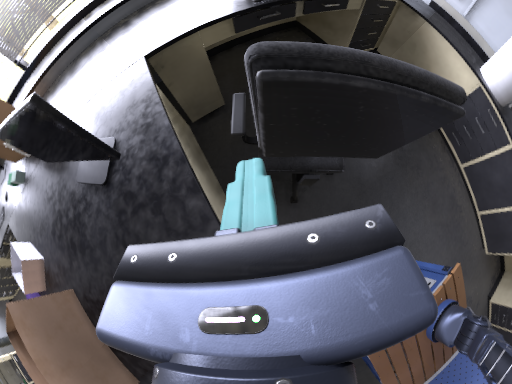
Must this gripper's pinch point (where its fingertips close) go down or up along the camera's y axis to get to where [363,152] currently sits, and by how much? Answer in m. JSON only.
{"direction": "up", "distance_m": 0.101}

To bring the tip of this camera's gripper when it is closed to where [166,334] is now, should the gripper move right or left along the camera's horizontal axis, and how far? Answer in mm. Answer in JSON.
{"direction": "left", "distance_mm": 22}

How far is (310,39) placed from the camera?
1.660 metres

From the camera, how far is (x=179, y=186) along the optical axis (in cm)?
53.6

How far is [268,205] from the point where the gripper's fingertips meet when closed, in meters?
0.061

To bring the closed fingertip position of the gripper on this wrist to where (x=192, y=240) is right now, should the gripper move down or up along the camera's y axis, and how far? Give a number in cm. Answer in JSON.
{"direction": "down", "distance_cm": 3.6}

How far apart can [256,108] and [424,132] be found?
38.1cm

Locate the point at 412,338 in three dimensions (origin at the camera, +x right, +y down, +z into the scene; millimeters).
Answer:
(628, 588, 429)

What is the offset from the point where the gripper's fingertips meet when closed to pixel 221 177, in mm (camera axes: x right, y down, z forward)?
(-259, -93, 1300)

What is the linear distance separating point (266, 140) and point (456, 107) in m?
0.419

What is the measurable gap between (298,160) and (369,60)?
78.1 centimetres

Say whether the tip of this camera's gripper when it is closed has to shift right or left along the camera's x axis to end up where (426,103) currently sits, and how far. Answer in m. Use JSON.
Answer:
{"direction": "right", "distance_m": 0.274}

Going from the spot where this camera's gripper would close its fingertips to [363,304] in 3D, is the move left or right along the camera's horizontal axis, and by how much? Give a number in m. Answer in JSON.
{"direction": "right", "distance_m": 0.029}

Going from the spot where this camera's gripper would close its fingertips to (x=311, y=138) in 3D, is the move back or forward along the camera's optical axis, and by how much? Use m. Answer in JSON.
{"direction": "forward", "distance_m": 0.268}

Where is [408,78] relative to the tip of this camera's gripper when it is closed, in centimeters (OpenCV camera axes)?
(23.3, -15.4, 3.9)

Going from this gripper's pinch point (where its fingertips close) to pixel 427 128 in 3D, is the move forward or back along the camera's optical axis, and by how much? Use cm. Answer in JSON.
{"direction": "forward", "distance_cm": 13.0}

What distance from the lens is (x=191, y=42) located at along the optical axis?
30.40 inches

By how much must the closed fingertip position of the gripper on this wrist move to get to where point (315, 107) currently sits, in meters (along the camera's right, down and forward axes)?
(0.097, -0.116, 0.123)

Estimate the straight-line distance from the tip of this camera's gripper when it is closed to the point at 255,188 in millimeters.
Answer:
44

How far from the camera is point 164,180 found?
1.779ft
